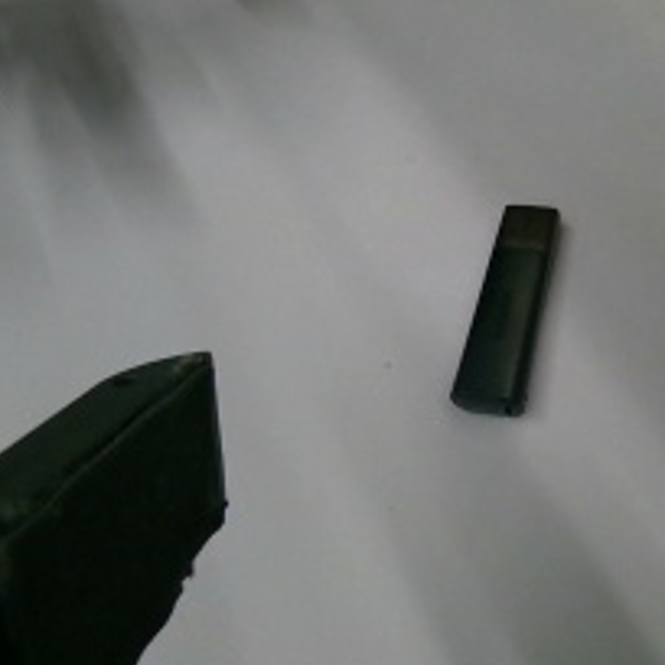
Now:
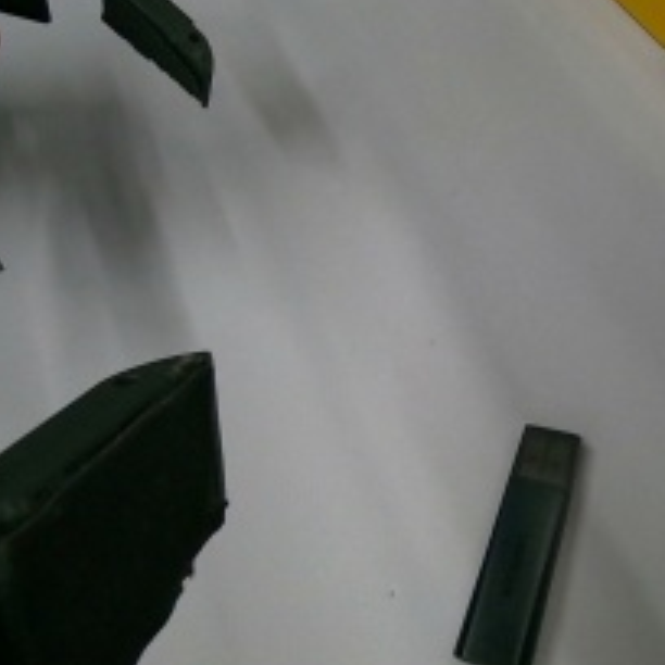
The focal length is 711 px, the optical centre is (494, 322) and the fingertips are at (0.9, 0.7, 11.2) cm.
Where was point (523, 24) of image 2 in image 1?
out of view
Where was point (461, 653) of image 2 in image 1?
[458, 394]
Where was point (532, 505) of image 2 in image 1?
[516, 267]
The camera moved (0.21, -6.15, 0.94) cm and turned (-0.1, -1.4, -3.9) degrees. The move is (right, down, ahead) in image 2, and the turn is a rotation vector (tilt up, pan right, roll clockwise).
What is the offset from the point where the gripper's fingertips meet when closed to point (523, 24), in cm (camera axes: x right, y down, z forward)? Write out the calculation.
In image 1: out of view, so can't triangulate
Depth by eye ≈ 29.6 cm
Right of the camera = (x - centre x) · depth / focal length = (523 - 494) · 29.6 / 711 = 1.2 cm
Down from the camera = (y - centre y) · depth / focal length = (24 - 322) · 29.6 / 711 = -12.4 cm
Offset = (right, down, depth) - fingertips = (1.2, -12.4, 29.6) - (0.9, 0.7, 11.2) = (0.3, -13.1, 18.4) cm
If I closed now, would that point be between the fingertips? no
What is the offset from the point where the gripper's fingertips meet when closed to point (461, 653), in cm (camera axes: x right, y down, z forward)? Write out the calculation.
In image 1: (458, 394)
Lens distortion: small
With the camera's turn undone = (458, 394) rotated by (0.1, 1.4, 3.9) degrees = (471, 391)
Shift in y = 391 - 653 = -262 px
Pixels from centre = 391 - 322 = 69 px
Depth = (focal length · move down - pixels from centre · move ahead) / shift = (711 · (-6.15) - 69 · 0.94) / (-262) = (-4372.65 - 64.86) / (-262) = -4437.51 / (-262) = 16.9 cm
Right of the camera = (x - centre x) · depth / focal length = (461 - 494) · 16.9 / 711 = -0.8 cm
Down from the camera = (y - centre y) · depth / focal length = (653 - 322) · 16.9 / 711 = 7.9 cm
Offset = (right, down, depth) - fingertips = (-0.8, 7.9, 16.9) - (0.9, 0.7, 11.2) = (-1.7, 7.2, 5.7) cm
If I closed now, would that point be between the fingertips? no
